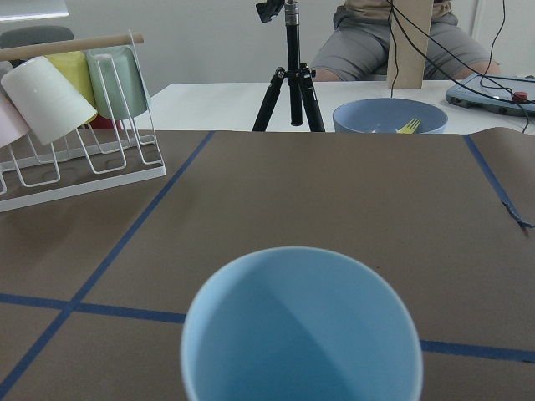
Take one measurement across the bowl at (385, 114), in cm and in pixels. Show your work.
Actual span: about 19.6 cm
Opposite edges: (333, 114), (446, 116)
Span in pixels = sqrt((446 - 333)^2 + (116 - 114)^2) = 113 px
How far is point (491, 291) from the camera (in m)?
0.321
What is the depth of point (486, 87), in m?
0.982
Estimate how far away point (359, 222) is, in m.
0.413
